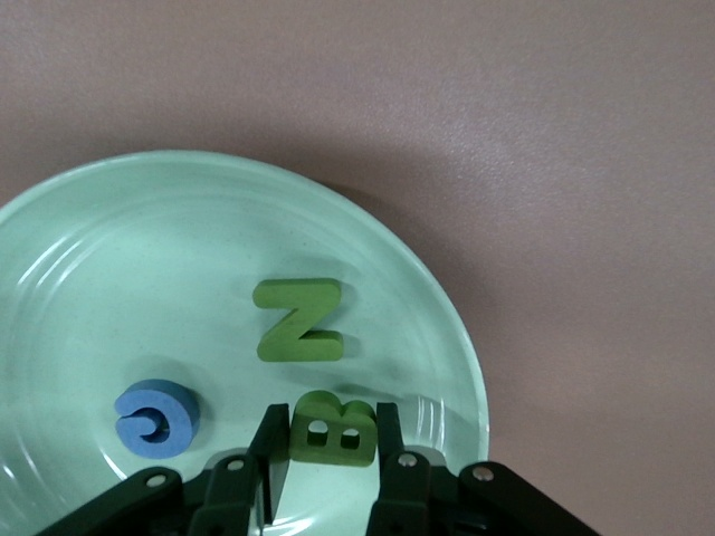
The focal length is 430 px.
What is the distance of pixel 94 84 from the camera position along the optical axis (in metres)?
0.146

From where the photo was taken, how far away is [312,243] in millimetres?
151

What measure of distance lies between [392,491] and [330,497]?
0.288 ft

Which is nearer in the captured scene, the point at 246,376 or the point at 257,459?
the point at 257,459

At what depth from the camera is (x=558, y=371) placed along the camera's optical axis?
16.4 cm

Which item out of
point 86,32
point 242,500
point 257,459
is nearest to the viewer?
point 242,500

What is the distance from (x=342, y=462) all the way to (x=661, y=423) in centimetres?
12.6

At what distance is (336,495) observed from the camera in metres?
0.176

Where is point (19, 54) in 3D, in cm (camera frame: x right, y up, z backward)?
(-11.5, 7.3, -14.5)

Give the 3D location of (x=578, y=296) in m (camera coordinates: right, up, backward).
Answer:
(0.080, -0.010, -0.158)

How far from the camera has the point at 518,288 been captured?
0.158 metres

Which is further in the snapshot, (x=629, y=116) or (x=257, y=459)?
(x=629, y=116)

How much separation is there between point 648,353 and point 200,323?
169 mm

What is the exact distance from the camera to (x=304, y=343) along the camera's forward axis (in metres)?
0.154

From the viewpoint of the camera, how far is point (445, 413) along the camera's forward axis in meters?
0.157

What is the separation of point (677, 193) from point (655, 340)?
54mm

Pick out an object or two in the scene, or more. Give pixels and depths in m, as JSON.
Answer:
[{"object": "round blue letter", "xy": [156, 415], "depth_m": 0.167}, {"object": "mint green plate", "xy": [101, 256], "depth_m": 0.155}]

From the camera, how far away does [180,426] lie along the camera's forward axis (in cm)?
16.5
